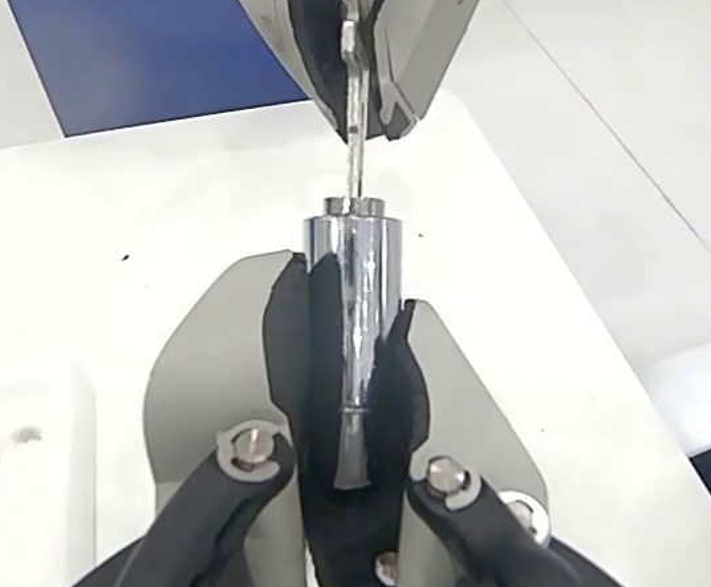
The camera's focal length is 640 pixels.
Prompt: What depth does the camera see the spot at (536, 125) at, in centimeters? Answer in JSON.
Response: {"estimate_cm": 167.9}

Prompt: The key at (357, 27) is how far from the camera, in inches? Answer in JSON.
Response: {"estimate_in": 4.6}

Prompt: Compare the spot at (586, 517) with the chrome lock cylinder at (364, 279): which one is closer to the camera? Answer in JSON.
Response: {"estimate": "chrome lock cylinder at (364, 279)"}

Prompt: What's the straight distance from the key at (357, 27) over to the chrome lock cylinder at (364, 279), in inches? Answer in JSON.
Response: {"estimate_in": 1.8}

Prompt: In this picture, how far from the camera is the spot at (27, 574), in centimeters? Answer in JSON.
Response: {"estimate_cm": 32.9}

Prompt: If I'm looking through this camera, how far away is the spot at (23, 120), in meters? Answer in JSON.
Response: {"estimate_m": 1.660}

